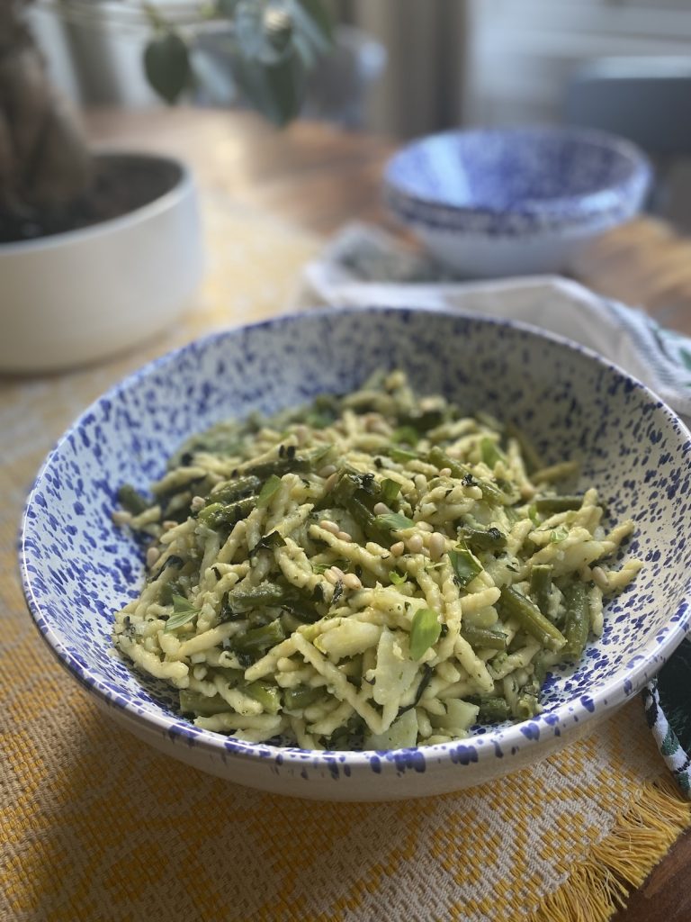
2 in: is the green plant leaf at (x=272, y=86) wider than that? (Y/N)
N.

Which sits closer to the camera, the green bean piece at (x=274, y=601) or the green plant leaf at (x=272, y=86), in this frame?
It's the green bean piece.

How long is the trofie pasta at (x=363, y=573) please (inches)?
I'd put the trofie pasta at (x=363, y=573) at 9.1 in.

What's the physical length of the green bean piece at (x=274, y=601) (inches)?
Roughly 1.5 in.

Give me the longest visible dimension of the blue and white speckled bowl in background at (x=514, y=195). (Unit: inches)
About 7.2 in.

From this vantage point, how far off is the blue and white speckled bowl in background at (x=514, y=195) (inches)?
Approximately 35.6 in.

